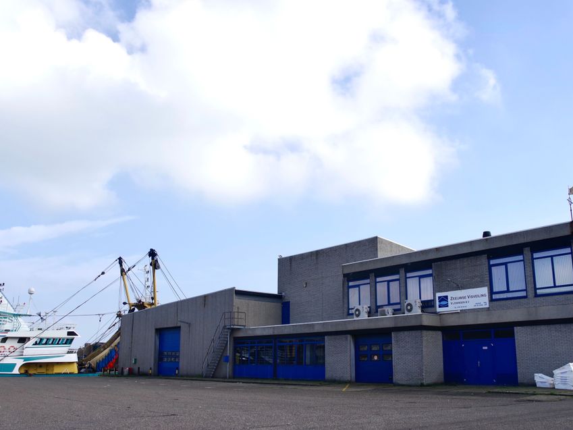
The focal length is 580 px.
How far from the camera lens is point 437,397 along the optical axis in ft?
63.3

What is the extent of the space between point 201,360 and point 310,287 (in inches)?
370

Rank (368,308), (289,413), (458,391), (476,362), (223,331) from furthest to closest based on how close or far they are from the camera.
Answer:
(223,331) → (368,308) → (476,362) → (458,391) → (289,413)

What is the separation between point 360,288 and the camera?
3331 cm

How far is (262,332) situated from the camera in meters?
35.9

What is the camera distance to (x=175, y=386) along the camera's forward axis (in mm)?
29354

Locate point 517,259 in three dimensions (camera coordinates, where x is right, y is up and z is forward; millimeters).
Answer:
(10614, -2048, 26130)

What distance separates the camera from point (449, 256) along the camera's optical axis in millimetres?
28552

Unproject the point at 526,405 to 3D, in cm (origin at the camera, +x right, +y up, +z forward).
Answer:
(674, -535, 1599)

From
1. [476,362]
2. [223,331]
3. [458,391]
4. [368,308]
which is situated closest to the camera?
[458,391]

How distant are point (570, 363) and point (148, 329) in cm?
3300

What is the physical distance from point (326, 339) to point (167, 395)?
1166 cm

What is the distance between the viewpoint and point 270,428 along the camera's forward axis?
11464mm

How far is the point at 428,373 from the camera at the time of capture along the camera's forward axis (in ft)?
87.3

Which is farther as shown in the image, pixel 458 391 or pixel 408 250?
pixel 408 250

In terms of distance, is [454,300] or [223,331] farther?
[223,331]

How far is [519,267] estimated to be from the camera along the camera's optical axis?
2602 centimetres

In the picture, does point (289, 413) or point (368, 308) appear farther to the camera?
point (368, 308)

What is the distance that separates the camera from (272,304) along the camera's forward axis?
3972 centimetres

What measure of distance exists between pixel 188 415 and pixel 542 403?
1023 centimetres

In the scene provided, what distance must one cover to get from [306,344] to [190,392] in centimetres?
1057

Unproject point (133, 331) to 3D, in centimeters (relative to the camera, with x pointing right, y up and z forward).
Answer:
(-1281, -982, 4871)

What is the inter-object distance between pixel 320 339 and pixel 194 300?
13.2 m
